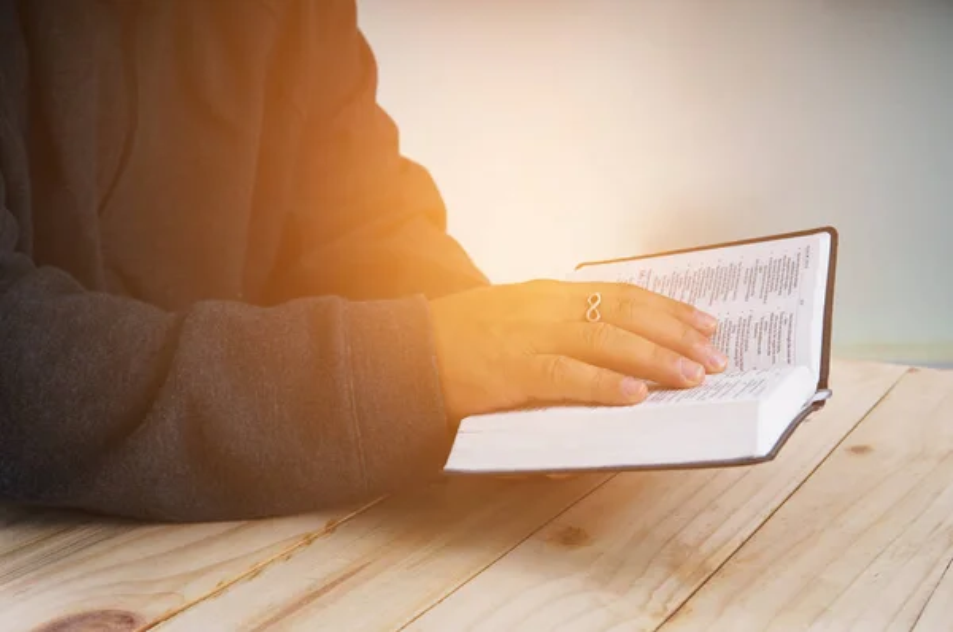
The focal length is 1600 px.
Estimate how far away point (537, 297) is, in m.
1.015
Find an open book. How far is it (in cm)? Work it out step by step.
Position in the image: (715, 408)
Edge pixels: (448, 472), (833, 288)
Size in the image = sqrt((833 - 448)**2 + (472 - 288)**2) = 427 px
Real size ~ 25.0 cm
Depth = focal length * real size / size in the image = 1600 * 25.0 / 427 = 93.7 cm
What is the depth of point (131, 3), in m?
1.240
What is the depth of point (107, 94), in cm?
123.2
